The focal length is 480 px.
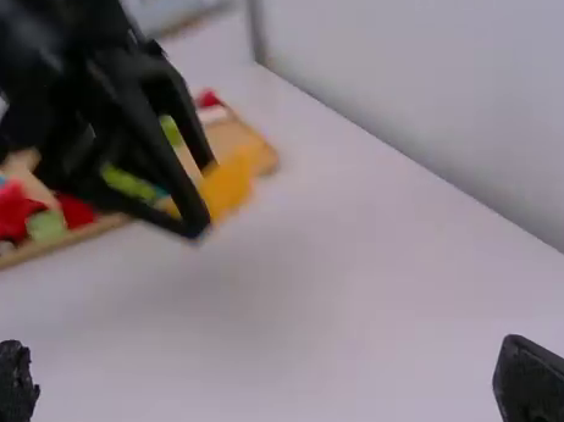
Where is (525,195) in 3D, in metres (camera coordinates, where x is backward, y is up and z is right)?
(-0.477, 0.015, 0.238)

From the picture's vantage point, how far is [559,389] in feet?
0.25

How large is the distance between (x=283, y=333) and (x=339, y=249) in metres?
0.11

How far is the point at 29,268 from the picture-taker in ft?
1.56

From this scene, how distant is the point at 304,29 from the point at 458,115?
12.66 inches

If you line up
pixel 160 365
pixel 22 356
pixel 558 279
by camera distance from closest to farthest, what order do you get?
pixel 22 356 → pixel 160 365 → pixel 558 279

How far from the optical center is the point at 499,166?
0.49m

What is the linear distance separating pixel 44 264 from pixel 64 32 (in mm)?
331

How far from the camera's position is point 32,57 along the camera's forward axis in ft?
0.69

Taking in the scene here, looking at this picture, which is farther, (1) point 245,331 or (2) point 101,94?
(1) point 245,331

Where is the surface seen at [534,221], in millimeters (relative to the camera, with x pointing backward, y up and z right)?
(-476, -10, 245)

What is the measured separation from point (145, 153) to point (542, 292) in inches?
13.41

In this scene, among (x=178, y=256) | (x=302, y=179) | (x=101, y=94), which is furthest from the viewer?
(x=302, y=179)

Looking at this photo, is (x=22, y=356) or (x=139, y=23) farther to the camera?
(x=139, y=23)

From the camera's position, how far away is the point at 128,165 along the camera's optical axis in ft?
0.85

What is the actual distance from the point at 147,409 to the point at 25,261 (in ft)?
0.79

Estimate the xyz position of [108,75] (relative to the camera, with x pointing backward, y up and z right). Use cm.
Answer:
(-20.9, 6.1, -7.8)

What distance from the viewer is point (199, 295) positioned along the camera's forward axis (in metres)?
0.43

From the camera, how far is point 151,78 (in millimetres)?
243

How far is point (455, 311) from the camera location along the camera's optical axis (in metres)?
0.39

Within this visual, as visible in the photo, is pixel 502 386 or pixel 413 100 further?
pixel 413 100

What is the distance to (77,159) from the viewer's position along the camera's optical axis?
8.58 inches

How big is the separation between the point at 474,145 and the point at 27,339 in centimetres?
47.2
